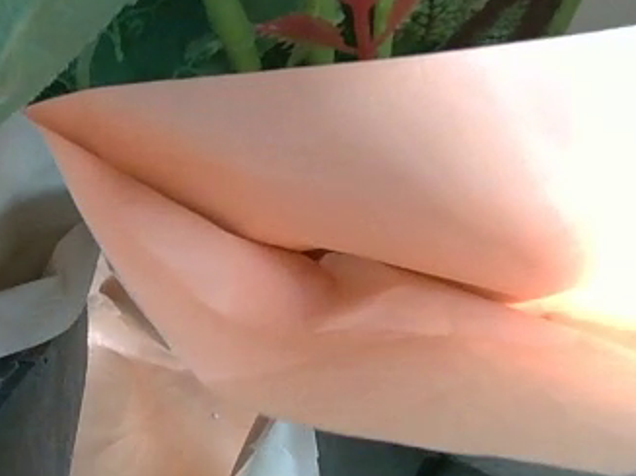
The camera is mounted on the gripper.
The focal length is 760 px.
[request] Depth estimate for the surface at 370,352, please. Report lengths in cm. Use a full sentence.
[reply] The distance between the camera and the surface at 370,352 comes out to 9.2 cm.
[request] What's the distance from my viewpoint to the surface at 172,267 in cm? Use a full sentence.
[reply] The distance between the camera and the surface at 172,267 comes out to 9.1 cm.
[request] Quick check: how far is the surface at 442,284 from the surface at 26,352 in cm? Use a full sentence.
[reply] Measured point to point, the surface at 442,284 and the surface at 26,352 are 5.9 cm apart.
[request] Depth of the surface at 442,284 from the viewer in cm? Use a full sentence.
[reply] From where the picture was taken, the surface at 442,284 is about 9.8 cm away.
[request] what depth is the surface at 481,241 at
Report lengths in cm. Use a full sentence.
[reply] Along the camera's viewing axis, the surface at 481,241 is 9.5 cm out.
[request] Tell me if the surface at 65,434 is beyond 6.2 cm from the camera. Yes or no?
[reply] Yes.
